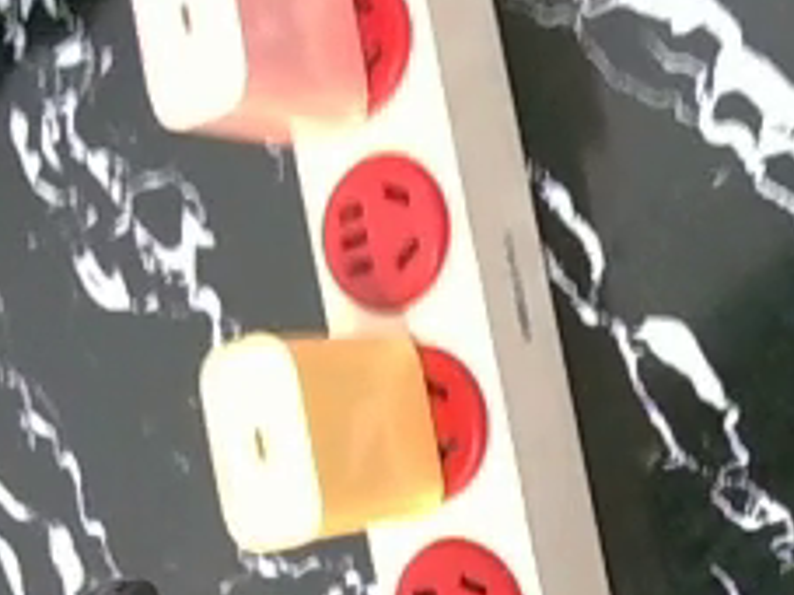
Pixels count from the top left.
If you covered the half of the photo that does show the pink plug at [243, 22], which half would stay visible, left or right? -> right
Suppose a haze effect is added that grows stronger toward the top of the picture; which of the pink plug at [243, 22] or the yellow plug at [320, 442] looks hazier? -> the pink plug
